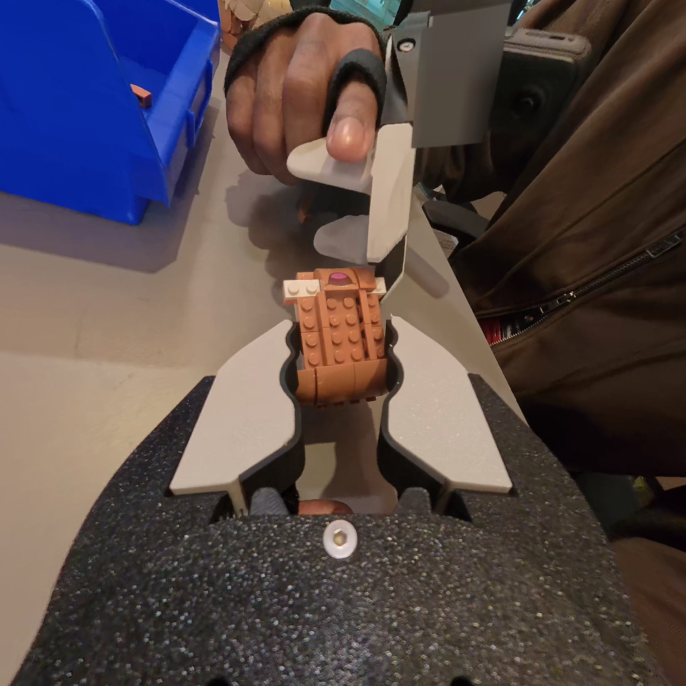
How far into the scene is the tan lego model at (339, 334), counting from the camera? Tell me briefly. Looks like 0.124 metres.
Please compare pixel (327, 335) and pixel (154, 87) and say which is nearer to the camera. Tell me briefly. Pixel (327, 335) is closer.
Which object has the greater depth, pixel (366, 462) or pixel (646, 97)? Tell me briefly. Pixel (646, 97).
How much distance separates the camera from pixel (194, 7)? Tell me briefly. Around 0.225 metres.
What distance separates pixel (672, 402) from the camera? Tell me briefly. Around 0.202 metres.
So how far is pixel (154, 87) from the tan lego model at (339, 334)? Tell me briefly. Somewhere around 0.287 metres.
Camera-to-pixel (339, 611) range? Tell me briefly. Around 0.042 metres.
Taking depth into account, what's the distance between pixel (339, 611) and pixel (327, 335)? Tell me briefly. Looks like 0.090 metres.
